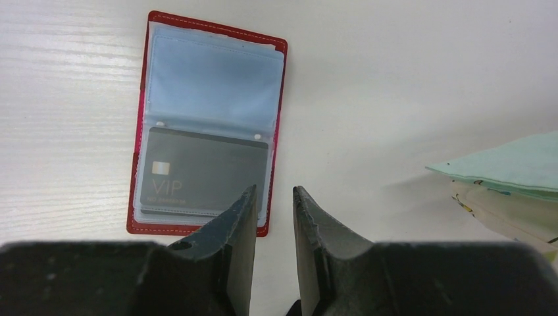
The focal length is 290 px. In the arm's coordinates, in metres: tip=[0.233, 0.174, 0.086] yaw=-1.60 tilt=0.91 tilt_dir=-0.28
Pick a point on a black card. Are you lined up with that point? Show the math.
Black card: at (202, 167)
Spot straight below the gripper: (247, 179)
Gap right in the picture ≈ -0.033 m
Gap up in the picture ≈ 0.010 m
Picture right, in the arm's axes = (cos(yaw), sin(yaw)) = (cos(-1.60), sin(-1.60)) = (-0.029, -1.000)
Picture up, in the arm's axes = (-sin(yaw), cos(yaw)) = (1.000, -0.029)
Move = gap right · picture right + gap up · picture up = -0.033 · (-0.029, -1.000) + 0.010 · (1.000, -0.029) = (0.011, 0.033) m
New position = tip + move = (0.233, 0.174) + (0.011, 0.033) = (0.244, 0.207) m
Length of the move = √(0.011² + 0.033²) = 0.035 m
Lined up (within 0.02 m)? 0.035 ≥ 0.02, so no
